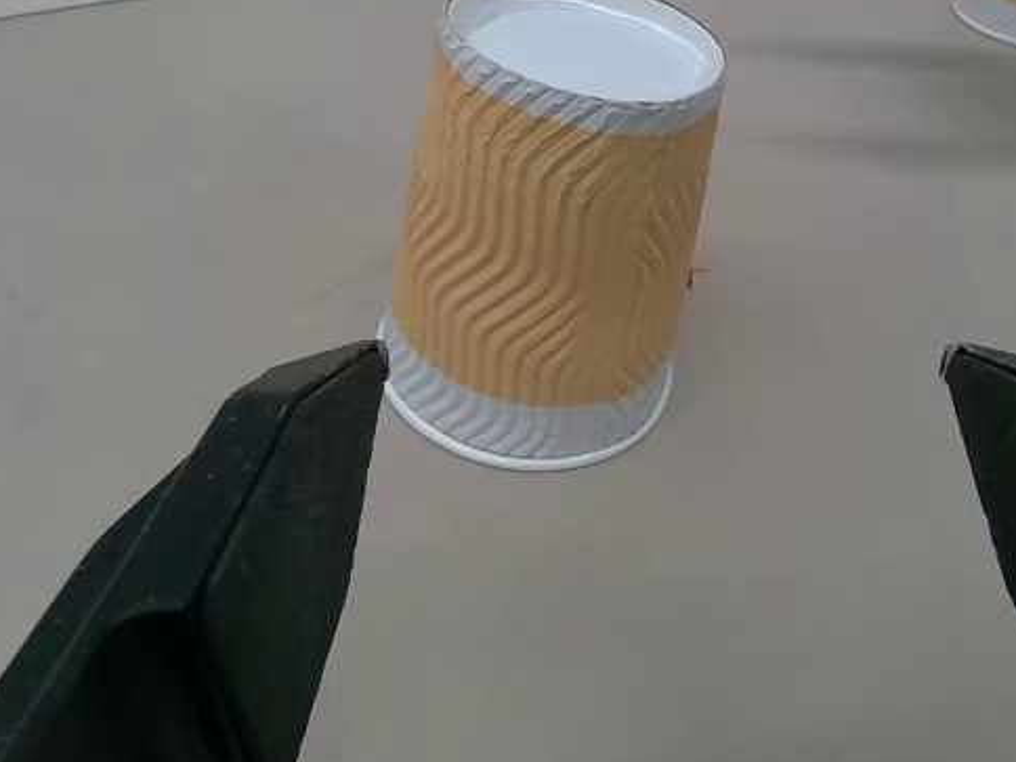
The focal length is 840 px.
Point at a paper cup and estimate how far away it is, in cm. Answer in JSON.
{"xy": [567, 127], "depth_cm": 14.4}
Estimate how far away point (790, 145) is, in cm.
30.9
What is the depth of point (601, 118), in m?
0.144
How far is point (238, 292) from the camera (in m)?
0.203
